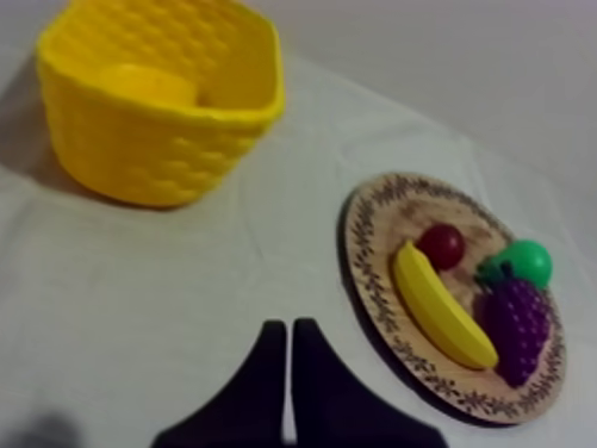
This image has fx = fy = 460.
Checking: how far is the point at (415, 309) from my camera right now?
39.9 centimetres
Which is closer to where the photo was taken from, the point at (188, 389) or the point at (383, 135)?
The point at (188, 389)
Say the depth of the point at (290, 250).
39.8 centimetres
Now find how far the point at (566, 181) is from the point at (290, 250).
69.3 centimetres
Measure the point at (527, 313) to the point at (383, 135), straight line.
30.2 centimetres
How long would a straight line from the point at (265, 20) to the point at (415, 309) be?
30.6 centimetres
